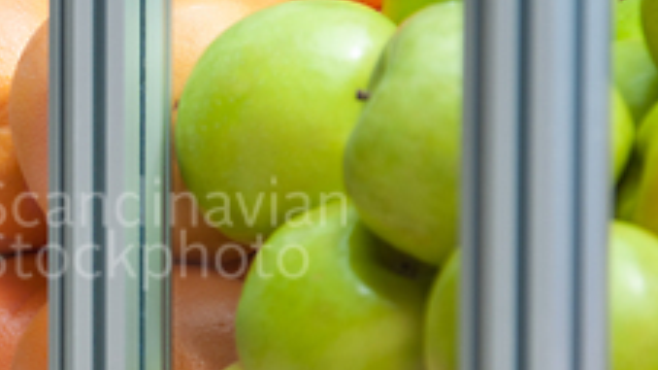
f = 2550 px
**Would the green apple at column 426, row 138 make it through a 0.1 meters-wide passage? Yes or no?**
yes

